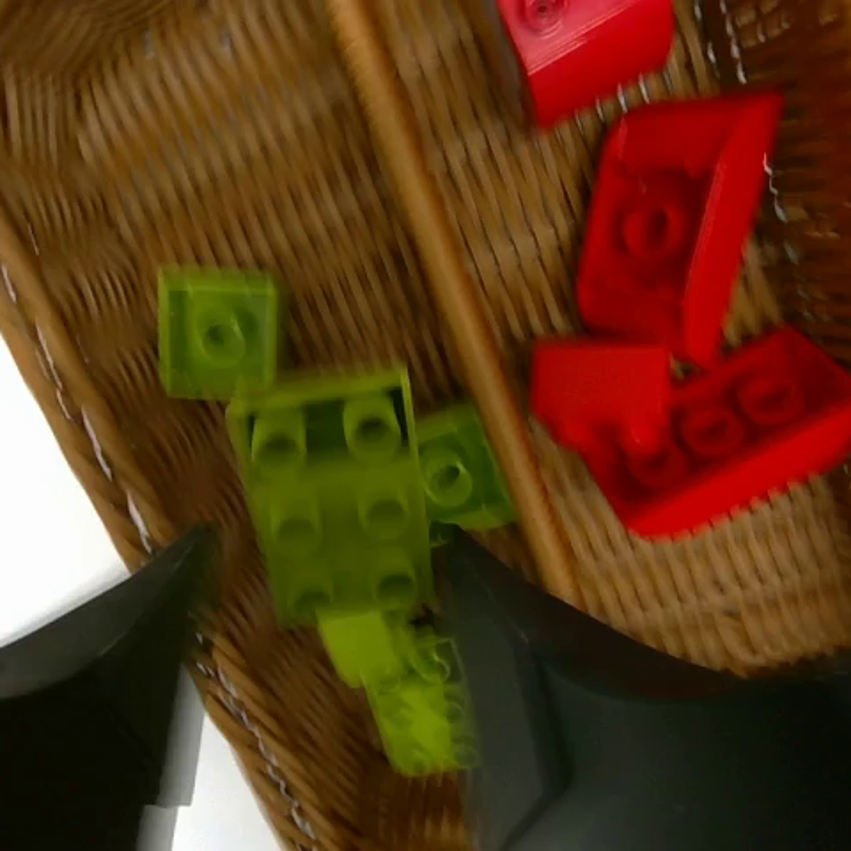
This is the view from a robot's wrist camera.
Question: In image pixel coordinates, with x growing rightward, does the green brick located at [218, 314] have a larger x value than the red lego located at [679, 187]?
A. yes
B. no
Answer: B. no

Question: Between the claim that the red lego located at [679, 187] is further left than the green brick located at [218, 314] and the claim that the green brick located at [218, 314] is further left than the red lego located at [679, 187], which is correct, the first claim or the second claim?
A. the second claim
B. the first claim
Answer: A. the second claim

